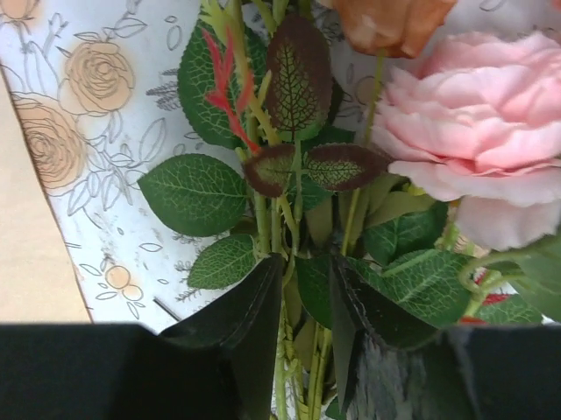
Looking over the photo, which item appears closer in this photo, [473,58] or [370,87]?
[473,58]

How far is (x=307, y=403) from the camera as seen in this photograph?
16.7 centimetres

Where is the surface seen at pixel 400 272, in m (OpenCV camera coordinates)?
(0.044, 0.023, 0.136)

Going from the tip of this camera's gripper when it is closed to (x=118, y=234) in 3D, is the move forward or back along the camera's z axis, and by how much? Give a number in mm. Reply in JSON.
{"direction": "forward", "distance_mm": 24}

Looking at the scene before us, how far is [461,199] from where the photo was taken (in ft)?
0.349

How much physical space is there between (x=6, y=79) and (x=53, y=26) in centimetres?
3.0

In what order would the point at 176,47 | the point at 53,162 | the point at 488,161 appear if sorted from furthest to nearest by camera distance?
the point at 53,162 → the point at 176,47 → the point at 488,161

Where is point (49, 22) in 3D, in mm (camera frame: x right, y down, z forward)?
(-86, -70, 147)

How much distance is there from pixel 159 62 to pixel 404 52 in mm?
91

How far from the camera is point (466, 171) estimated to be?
94 mm

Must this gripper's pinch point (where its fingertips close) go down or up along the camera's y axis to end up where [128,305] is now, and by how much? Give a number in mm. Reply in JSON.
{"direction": "down", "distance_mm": 26}

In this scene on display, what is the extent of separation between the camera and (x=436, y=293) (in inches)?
5.24

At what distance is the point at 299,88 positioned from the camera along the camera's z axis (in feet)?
0.387

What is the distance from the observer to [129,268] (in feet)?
0.584

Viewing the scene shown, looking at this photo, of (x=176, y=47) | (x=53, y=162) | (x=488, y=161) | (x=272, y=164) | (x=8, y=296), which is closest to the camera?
(x=488, y=161)

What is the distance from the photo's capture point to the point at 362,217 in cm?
13.5

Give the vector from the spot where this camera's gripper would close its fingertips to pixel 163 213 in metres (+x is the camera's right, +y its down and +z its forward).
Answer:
(-0.055, -0.019, 0.001)

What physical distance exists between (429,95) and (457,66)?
0.038 ft

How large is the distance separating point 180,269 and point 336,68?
10.9 centimetres

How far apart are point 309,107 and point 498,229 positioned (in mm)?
65

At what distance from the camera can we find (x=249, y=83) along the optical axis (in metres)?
0.126

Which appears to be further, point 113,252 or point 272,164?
point 113,252

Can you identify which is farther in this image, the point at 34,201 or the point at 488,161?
the point at 34,201

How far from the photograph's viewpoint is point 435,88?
0.310 ft

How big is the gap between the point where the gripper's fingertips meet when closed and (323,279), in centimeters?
1.1

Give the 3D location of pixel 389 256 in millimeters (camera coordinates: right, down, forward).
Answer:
(40, 17, 137)

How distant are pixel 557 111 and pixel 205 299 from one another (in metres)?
0.152
